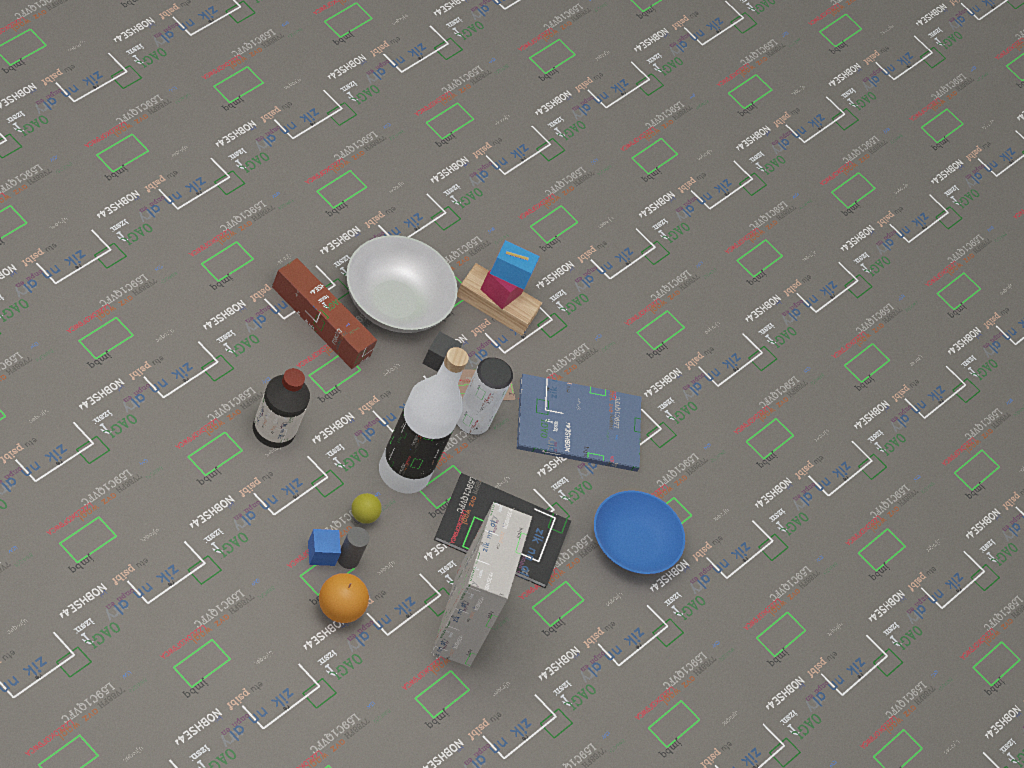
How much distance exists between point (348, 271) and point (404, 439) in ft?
1.107

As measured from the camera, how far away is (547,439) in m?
4.414

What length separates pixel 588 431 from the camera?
4.441 metres

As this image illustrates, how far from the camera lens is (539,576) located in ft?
14.053

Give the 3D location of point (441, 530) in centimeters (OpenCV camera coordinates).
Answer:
(-10.0, 20.7, 428.1)

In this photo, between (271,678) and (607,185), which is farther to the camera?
(607,185)

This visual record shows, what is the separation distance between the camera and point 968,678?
14.437 ft

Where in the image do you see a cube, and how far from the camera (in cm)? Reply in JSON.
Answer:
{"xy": [439, 350], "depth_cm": 441.4}

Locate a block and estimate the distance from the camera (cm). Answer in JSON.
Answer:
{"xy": [324, 547], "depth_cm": 418.3}

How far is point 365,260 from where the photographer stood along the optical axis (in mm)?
4484

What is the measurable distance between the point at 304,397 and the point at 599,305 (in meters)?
0.575

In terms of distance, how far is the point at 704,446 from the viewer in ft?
14.757

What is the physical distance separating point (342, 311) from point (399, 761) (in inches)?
27.48

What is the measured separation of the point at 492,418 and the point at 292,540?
0.360m

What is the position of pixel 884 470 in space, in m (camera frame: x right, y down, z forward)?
(0.561, 0.130, 4.564)

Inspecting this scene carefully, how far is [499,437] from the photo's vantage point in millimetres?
4407

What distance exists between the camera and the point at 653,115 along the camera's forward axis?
4824 mm

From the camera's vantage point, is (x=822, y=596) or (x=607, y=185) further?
(x=607, y=185)

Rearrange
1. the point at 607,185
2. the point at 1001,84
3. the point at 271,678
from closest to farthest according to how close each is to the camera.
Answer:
1. the point at 271,678
2. the point at 607,185
3. the point at 1001,84
